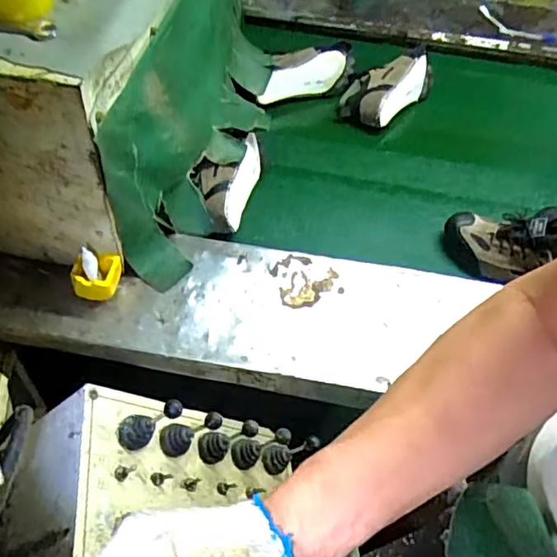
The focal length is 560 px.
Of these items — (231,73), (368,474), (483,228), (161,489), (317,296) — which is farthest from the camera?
(231,73)

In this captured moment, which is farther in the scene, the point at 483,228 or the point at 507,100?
the point at 507,100

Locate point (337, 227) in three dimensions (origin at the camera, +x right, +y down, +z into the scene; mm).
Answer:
(114, -98, 1094)

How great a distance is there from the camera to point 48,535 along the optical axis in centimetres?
60.2

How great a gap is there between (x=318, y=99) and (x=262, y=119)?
26.7 cm

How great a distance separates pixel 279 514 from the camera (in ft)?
1.115

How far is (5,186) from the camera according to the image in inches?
30.03

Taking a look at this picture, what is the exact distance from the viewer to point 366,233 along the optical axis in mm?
1089

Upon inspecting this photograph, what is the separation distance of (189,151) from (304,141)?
31.2 cm

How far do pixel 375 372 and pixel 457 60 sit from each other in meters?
0.894

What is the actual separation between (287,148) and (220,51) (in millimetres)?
228

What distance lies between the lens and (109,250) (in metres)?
0.837

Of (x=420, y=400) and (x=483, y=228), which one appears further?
(x=483, y=228)

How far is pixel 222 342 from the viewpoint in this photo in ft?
2.735

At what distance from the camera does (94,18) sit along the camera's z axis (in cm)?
70.7

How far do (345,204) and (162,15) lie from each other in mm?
473

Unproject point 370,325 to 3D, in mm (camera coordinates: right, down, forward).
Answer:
(145, 73, 891)

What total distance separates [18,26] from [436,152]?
827mm

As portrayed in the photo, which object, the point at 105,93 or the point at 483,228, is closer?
the point at 105,93

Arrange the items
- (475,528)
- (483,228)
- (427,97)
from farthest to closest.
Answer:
(427,97), (483,228), (475,528)

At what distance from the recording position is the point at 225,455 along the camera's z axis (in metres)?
0.745

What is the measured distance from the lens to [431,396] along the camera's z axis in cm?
37.3

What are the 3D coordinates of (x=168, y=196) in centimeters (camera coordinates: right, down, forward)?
(-17.9, -13.4, 92.0)
